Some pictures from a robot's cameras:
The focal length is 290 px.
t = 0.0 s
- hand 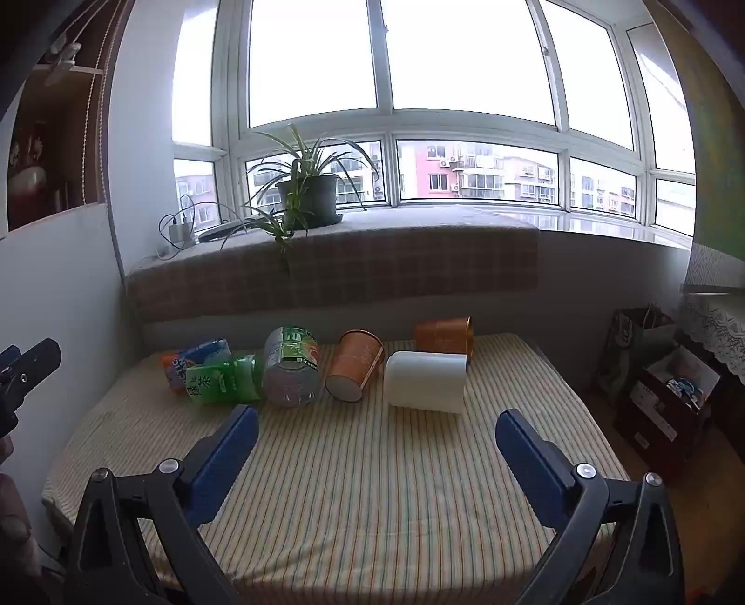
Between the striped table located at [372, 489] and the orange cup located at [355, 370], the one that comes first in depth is the striped table.
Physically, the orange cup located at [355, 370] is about 10.5 centimeters in length.
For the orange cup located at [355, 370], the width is 5.8 centimeters.
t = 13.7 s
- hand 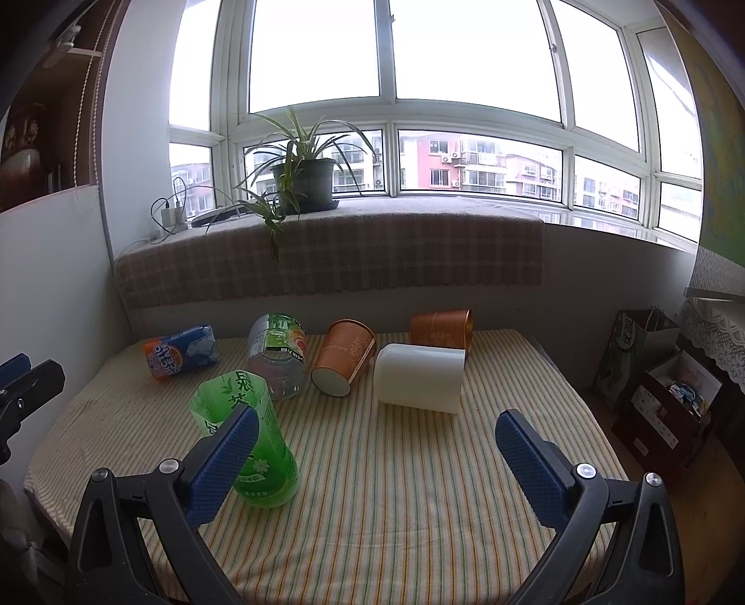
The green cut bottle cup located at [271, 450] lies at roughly 19.5 centimeters from the camera.
